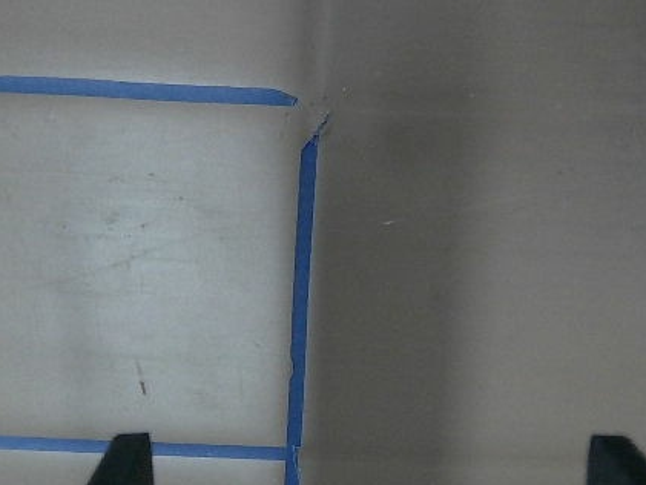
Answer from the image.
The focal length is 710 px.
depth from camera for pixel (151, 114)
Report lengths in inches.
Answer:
Estimated at 16.5 in.
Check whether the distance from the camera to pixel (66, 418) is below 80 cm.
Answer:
yes
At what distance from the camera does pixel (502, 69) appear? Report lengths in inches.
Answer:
That's 16.7 in.
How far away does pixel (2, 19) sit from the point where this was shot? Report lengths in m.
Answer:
I'd estimate 0.402 m.
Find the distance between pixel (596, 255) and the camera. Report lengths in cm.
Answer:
Depth: 45.4 cm.
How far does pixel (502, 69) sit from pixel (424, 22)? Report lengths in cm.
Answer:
Close to 5.5 cm.
